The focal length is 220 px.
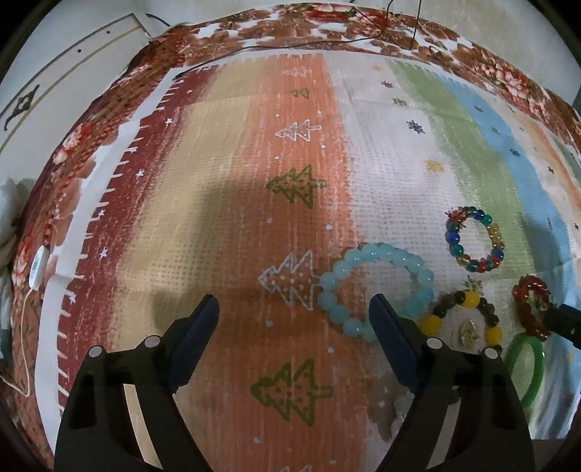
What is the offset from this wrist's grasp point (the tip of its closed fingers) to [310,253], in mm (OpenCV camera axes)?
(10, -26, 10)

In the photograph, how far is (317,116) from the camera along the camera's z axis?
8.01 inches

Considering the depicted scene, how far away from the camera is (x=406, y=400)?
0.308ft

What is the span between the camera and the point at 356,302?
125mm

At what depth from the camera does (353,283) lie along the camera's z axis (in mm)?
130

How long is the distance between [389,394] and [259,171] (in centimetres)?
18.1

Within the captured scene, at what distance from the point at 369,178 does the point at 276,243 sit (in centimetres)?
8.9

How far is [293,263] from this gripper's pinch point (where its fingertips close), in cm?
2.2

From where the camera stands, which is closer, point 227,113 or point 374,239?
point 374,239

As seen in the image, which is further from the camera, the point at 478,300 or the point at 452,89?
the point at 452,89

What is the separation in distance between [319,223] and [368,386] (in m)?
0.108

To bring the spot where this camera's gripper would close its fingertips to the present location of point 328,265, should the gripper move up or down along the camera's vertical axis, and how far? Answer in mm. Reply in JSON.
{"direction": "up", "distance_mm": 19}

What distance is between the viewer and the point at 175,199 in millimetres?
166

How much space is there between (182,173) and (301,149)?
0.360 feet

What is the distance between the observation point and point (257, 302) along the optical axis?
127 millimetres

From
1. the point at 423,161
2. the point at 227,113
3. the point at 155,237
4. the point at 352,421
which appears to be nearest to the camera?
the point at 352,421

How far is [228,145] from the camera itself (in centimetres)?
19.0

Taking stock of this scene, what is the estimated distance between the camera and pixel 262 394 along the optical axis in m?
0.101

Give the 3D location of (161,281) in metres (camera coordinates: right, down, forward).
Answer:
(-0.092, 0.029, 0.134)

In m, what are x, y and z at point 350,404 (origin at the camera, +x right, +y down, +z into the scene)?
(0.031, 0.091, 0.096)

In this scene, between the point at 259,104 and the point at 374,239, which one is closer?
the point at 374,239

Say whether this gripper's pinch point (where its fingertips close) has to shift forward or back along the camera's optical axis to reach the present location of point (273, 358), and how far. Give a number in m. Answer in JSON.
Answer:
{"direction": "back", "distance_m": 0.019}

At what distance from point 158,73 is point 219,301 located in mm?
519

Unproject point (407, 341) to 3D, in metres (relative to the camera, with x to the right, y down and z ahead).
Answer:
(0.043, 0.038, 0.070)

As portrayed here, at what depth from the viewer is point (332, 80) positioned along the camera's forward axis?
0.244 meters

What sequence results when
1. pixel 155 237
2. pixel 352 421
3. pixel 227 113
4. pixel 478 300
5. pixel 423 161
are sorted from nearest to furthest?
1. pixel 352 421
2. pixel 478 300
3. pixel 155 237
4. pixel 423 161
5. pixel 227 113

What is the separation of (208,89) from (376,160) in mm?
260
